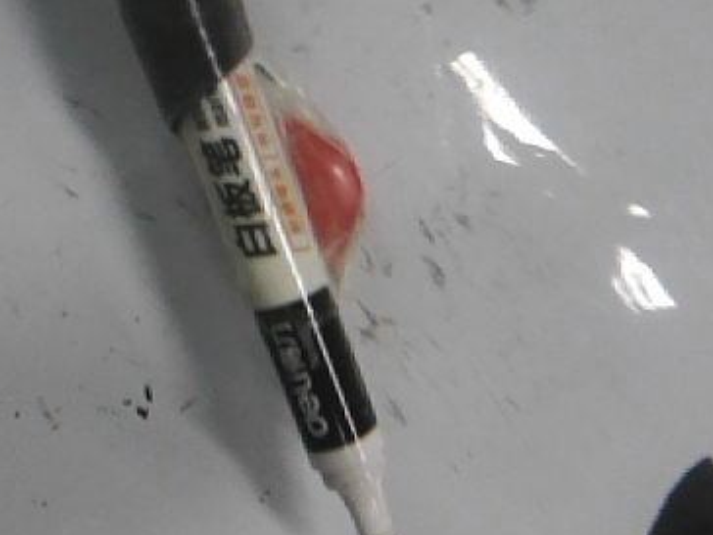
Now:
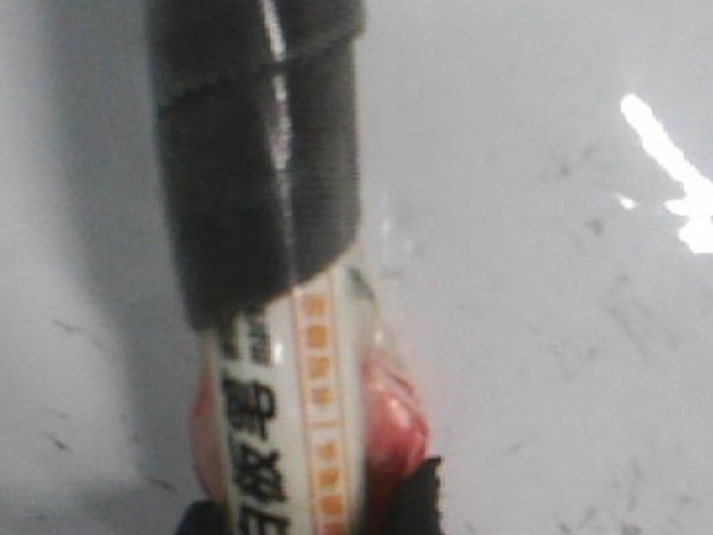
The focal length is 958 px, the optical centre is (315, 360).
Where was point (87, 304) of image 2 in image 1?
[86, 85]
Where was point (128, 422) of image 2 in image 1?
[119, 172]
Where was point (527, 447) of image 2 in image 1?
[394, 166]
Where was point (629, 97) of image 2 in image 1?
out of view
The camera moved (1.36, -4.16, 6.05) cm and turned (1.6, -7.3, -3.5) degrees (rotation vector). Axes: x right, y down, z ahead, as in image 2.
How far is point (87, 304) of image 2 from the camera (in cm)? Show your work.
In image 1: (86, 85)
Lens distortion: small
With the camera's turn undone = (86, 85) rotated by (-1.6, 7.3, 3.5) degrees = (229, 110)
Shift in y = 110 − 304 = -194 px
Pixels from centre = 110 − 360 = -250 px
Depth = (focal length × move down − pixels from centre × move ahead) ÷ shift = (958 × (-4.16) − (-250) × 6.05) ÷ (-194) = (-3985.28 − (-1512.5)) ÷ (-194) = -2472.78 ÷ (-194) = 12.7 cm
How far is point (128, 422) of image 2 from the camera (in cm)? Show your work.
In image 1: (119, 172)
Lens distortion: small
With the camera's turn undone = (119, 172) rotated by (-1.6, 7.3, 3.5) degrees = (255, 195)
Shift in y = 195 − 422 = -227 px
Pixels from centre = 195 − 360 = -165 px
Depth = (focal length × move down − pixels from centre × move ahead) ÷ shift = (958 × (-4.16) − (-165) × 6.05) ÷ (-227) = (-3985.28 − (-998.25)) ÷ (-227) = -2987.03 ÷ (-227) = 13.2 cm
